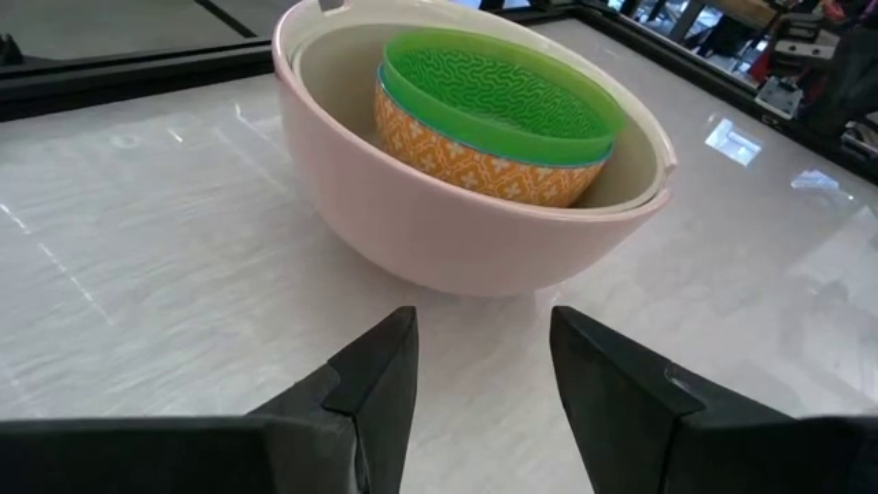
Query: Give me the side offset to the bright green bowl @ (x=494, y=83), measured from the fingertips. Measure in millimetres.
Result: Right by 20 millimetres
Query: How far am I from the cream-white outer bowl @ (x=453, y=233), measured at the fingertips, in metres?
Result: 0.055 metres
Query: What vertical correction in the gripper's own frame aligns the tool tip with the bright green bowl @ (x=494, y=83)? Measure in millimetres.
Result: Up by 59 millimetres
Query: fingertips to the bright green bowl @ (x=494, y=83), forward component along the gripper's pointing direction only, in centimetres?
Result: 18.8 centimetres
